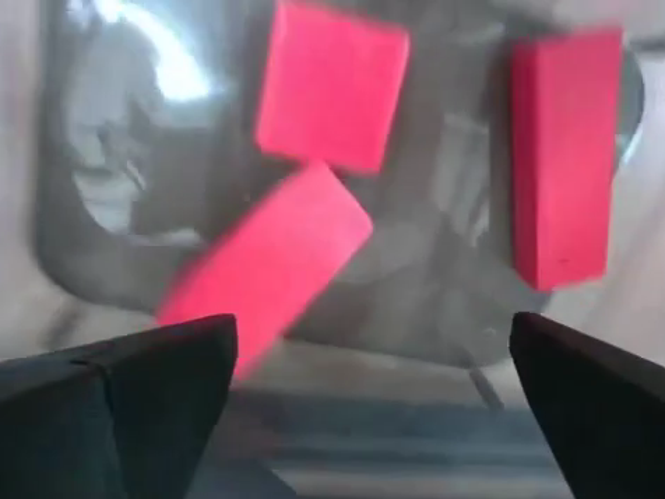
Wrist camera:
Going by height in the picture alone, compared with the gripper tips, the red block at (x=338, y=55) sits higher.
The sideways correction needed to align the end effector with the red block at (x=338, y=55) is 9 mm left.
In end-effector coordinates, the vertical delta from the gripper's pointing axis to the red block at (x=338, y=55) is 63 mm up.
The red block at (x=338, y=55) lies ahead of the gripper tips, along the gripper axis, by 14 mm.
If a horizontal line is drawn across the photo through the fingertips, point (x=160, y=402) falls below it.
